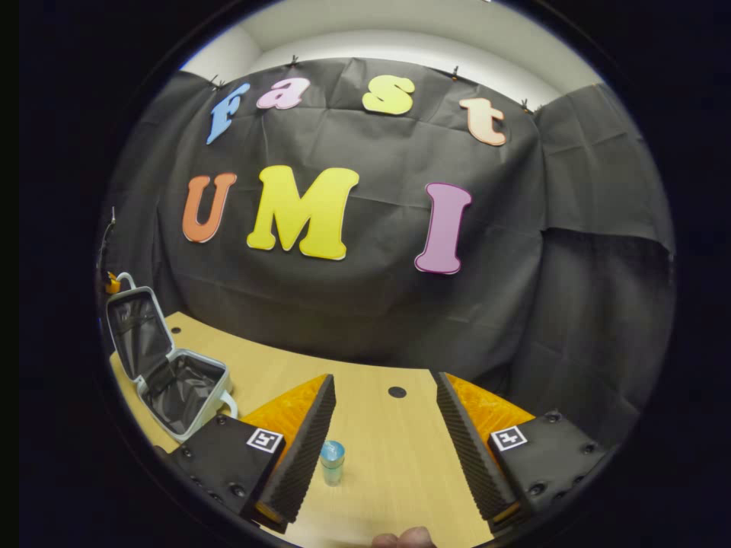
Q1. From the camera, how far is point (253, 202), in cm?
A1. 74.8 cm

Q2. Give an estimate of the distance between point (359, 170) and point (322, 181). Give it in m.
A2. 0.120 m

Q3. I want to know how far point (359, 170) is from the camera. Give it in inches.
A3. 28.2 in

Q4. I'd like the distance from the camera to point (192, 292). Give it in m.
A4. 0.809 m

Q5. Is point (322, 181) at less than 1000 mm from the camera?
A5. yes

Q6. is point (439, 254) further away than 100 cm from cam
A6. no

